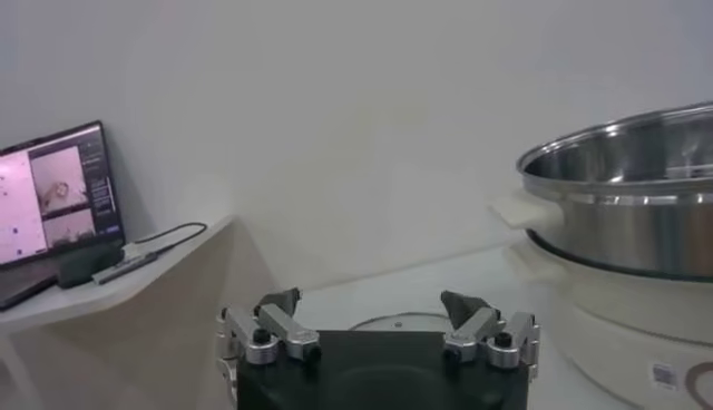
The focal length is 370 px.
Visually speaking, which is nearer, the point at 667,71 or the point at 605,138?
the point at 605,138

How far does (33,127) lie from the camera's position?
2.503 feet

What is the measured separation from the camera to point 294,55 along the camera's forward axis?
67.7cm

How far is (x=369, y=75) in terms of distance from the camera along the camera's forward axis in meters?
0.67

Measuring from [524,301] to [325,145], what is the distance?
43.5 centimetres

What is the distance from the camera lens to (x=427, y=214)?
2.356 ft

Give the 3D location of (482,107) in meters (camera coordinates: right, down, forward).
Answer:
(0.226, -0.179, 0.663)

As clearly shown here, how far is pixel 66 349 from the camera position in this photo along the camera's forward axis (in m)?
0.90

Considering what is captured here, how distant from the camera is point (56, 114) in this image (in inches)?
29.52

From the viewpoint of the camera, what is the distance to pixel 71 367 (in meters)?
0.91

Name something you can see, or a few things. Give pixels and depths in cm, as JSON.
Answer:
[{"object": "laptop", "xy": [56, 194], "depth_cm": 73.6}]

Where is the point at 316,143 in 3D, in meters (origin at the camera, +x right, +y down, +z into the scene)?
(-0.080, -0.122, 0.710)

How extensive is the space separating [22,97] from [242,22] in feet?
1.64

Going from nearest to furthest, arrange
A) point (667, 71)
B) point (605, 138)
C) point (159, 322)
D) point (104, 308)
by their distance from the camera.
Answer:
1. point (104, 308)
2. point (605, 138)
3. point (667, 71)
4. point (159, 322)

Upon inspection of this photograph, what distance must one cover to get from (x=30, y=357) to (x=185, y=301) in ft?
1.58

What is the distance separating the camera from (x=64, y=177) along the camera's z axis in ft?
2.41

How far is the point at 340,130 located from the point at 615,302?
20.37 inches

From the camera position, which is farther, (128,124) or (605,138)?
(128,124)
